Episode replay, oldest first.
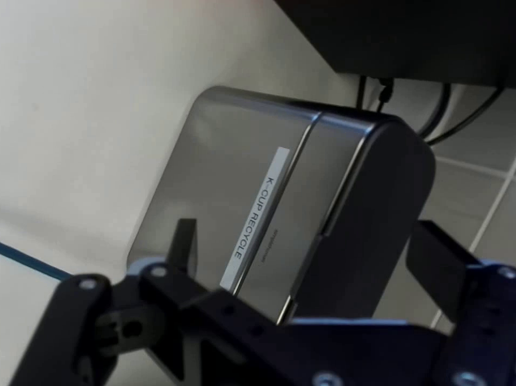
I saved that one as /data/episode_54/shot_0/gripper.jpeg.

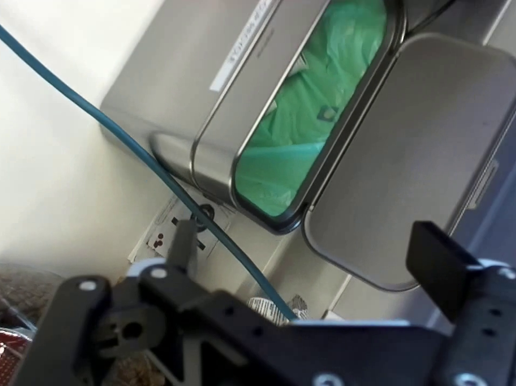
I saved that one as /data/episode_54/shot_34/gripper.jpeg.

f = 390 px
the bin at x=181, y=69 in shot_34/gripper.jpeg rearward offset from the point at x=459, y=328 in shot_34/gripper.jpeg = 10.1 inches.
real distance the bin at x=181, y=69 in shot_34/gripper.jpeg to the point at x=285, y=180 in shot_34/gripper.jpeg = 5.5 inches.
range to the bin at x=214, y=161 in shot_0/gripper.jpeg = 14.2 inches.
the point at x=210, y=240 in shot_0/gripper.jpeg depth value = 13.1 inches.
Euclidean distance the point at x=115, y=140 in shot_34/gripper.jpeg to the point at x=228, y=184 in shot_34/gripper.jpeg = 7.4 inches.
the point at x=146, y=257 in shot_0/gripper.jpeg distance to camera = 15.3 inches.
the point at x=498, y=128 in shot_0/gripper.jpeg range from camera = 20.0 inches.
